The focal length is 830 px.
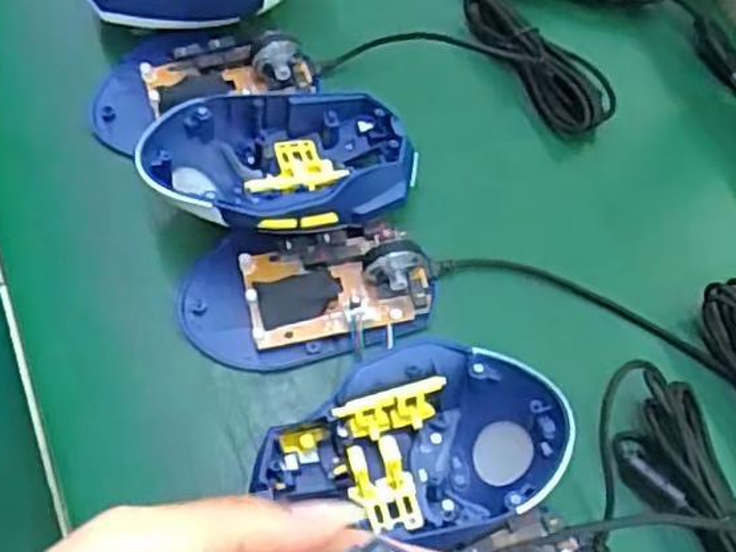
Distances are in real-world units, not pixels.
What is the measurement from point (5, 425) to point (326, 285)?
0.473ft

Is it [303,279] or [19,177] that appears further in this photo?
[19,177]

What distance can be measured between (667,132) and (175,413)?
0.991ft

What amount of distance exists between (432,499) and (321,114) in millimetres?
181

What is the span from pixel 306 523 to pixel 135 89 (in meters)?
0.268

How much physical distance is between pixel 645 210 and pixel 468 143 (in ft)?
0.372

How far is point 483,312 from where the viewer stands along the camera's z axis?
1.260 ft

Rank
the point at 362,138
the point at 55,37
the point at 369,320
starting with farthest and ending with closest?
1. the point at 55,37
2. the point at 362,138
3. the point at 369,320

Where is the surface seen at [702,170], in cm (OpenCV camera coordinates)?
(18.5, -5.8, 46.0)

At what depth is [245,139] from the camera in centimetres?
39.0

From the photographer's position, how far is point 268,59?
15.72 inches

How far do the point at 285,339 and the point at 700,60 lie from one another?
263mm

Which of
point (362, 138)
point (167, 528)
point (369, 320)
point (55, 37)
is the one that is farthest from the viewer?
point (55, 37)

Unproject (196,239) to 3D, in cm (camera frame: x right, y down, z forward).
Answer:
(-7.9, -1.7, 38.4)

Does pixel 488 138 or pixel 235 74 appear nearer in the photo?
pixel 235 74

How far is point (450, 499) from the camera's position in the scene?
320 millimetres

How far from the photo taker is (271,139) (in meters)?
0.394

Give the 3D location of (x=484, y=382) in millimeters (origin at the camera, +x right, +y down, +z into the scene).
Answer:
(47, 43, 333)

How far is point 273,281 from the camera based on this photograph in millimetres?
365

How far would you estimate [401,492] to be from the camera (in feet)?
1.049

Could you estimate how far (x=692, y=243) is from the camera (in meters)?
0.477

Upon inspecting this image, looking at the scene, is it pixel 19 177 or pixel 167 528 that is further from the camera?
pixel 19 177

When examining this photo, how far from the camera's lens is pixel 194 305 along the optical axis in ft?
1.194
